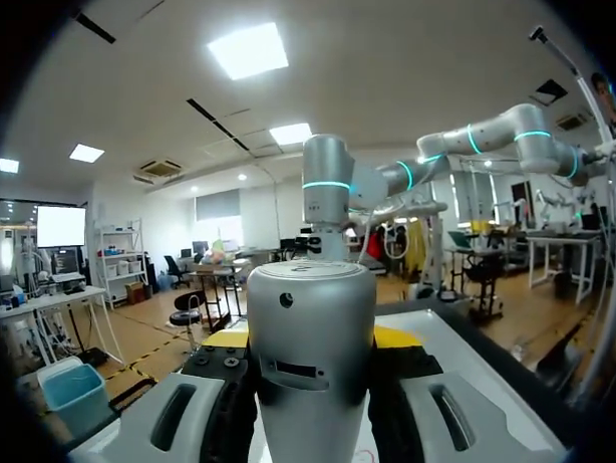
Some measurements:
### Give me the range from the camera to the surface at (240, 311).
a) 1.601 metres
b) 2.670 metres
b

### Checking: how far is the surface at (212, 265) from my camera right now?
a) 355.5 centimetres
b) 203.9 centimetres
b

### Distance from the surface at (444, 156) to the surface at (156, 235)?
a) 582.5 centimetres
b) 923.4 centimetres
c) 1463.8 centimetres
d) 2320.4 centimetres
a

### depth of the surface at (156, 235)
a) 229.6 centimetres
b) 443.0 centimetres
b

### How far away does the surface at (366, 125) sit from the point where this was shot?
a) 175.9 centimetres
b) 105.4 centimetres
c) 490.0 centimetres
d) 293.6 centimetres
d

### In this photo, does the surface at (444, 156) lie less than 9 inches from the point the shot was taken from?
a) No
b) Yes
a

